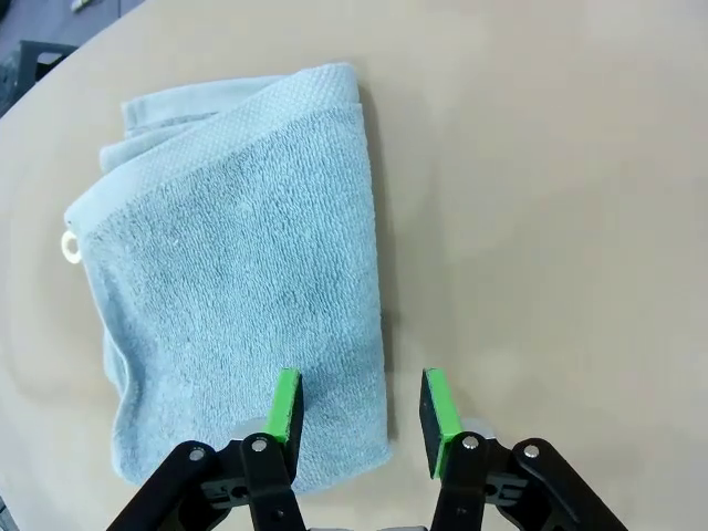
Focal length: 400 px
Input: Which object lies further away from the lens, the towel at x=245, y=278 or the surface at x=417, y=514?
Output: The surface at x=417, y=514.
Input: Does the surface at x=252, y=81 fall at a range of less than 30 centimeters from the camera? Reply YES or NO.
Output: YES.
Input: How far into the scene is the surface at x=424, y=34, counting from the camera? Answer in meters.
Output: 0.157 meters.
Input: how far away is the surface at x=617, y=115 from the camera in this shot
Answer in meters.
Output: 0.139 meters.
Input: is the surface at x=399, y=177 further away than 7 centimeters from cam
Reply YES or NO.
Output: YES.
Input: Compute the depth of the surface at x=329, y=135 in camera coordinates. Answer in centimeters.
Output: 14.8 centimeters.
